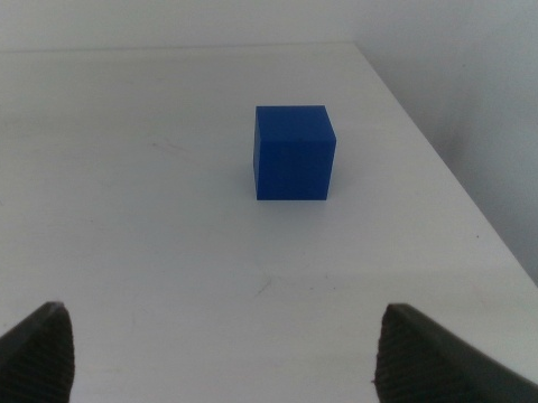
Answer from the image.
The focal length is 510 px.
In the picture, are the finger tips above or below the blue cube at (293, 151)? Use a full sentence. In the picture, the finger tips are below the blue cube at (293, 151).
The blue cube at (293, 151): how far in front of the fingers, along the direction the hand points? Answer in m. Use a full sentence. Projected onto the approach axis, the distance from the fingertips to the blue cube at (293, 151) comes to 0.235 metres.
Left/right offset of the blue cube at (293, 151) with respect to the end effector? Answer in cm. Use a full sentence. The horizontal offset in the image from the tool tip to the blue cube at (293, 151) is 5.5 centimetres to the right.
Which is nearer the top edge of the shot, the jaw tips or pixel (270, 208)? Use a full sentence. Pixel (270, 208) is nearer the top of the shot than the jaw tips.
